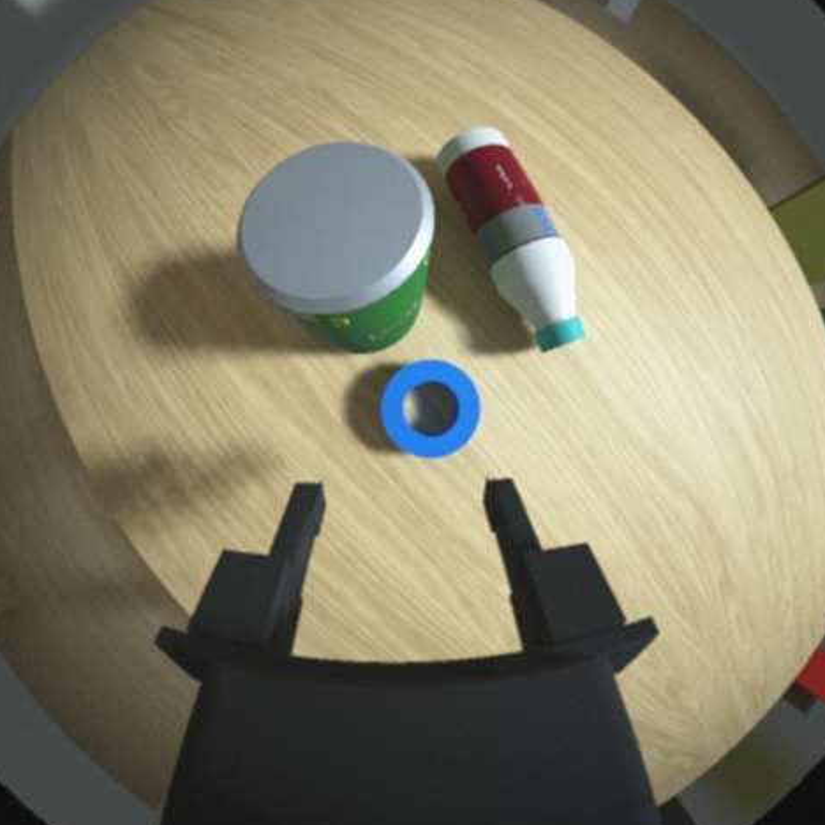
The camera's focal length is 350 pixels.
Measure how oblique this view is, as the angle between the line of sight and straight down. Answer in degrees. approx. 2°
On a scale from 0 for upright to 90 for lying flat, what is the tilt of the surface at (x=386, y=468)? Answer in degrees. approx. 90°
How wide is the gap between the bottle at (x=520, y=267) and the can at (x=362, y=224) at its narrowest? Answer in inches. approx. 1.6 in
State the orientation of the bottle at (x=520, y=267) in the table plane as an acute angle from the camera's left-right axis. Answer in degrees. approx. 70°
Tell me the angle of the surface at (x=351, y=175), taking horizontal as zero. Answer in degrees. approx. 0°
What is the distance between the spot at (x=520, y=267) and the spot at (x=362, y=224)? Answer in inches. approx. 4.0 in
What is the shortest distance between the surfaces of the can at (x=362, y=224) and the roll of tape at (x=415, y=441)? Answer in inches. approx. 0.6 in
